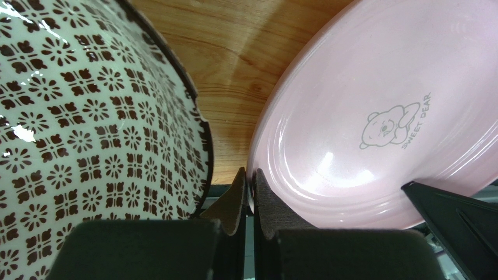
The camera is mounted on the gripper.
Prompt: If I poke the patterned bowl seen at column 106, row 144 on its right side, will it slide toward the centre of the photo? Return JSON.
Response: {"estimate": "no"}

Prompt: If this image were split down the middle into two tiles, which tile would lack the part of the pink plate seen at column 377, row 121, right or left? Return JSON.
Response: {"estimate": "left"}

